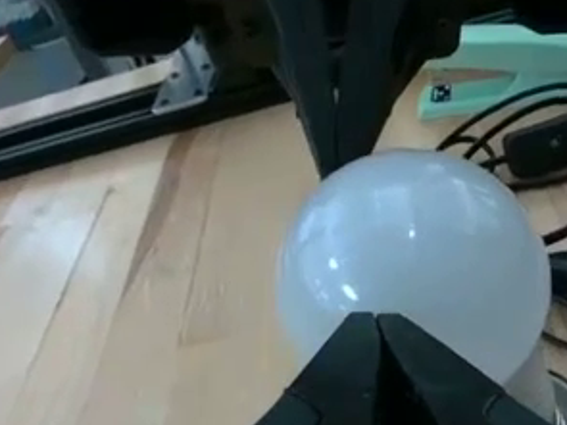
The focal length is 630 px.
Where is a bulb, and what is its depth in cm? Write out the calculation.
Position in the image: (414, 270)
Endpoints: (285, 241), (550, 298)
Span in the image = √((550 - 285)² + (298 - 241)²) = 271 px
Real span ≈ 5.3 cm
Distance = focal length · real span / span in the image = 630 · 5.3 / 271 = 12.3 cm
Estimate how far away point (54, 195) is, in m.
0.505
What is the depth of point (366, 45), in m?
0.153
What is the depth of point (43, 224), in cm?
47.3
